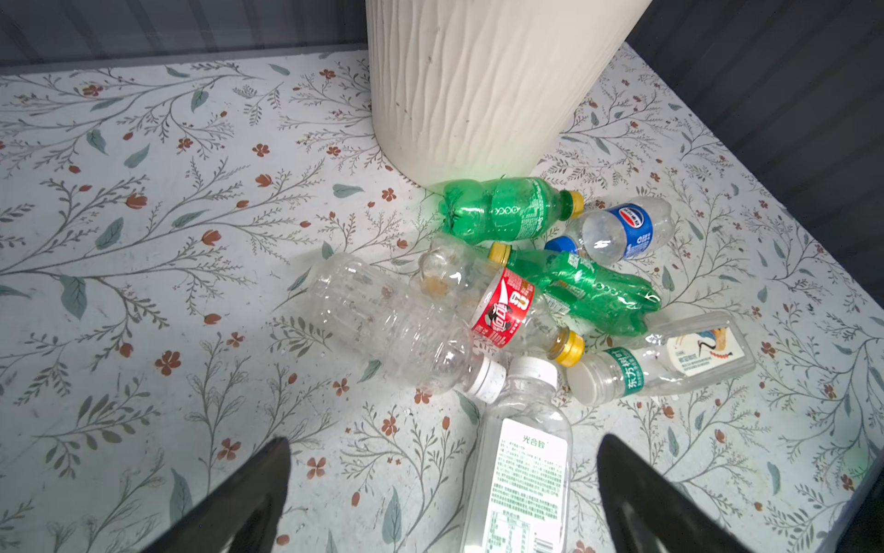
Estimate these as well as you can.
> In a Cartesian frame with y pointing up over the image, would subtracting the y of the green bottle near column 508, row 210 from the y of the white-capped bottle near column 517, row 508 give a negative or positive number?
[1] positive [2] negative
[2] negative
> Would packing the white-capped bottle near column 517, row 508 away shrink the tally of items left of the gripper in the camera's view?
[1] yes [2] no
[2] no
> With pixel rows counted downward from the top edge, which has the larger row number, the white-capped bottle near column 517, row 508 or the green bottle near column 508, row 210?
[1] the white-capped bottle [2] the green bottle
[1] the white-capped bottle
